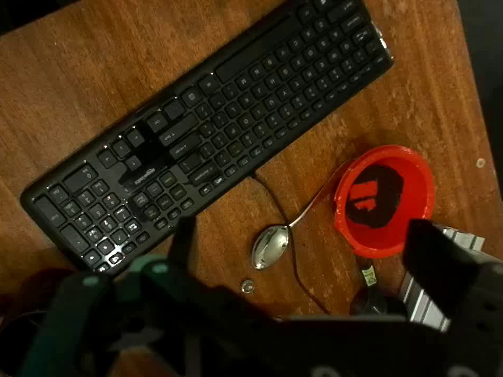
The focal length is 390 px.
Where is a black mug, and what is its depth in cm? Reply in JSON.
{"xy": [7, 344], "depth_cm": 38.2}
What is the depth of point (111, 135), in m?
0.419
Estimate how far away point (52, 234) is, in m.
0.422
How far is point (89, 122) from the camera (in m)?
0.424
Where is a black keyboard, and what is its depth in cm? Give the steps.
Position in the image: (162, 164)
Edge pixels: (176, 81), (244, 177)
Span in the image = sqrt((244 - 176)**2 + (177 - 81)**2) = 118 px
True span ~ 13.5 cm
Depth = focal length * true span / span in the image = 390 * 13.5 / 118 = 44.6 cm
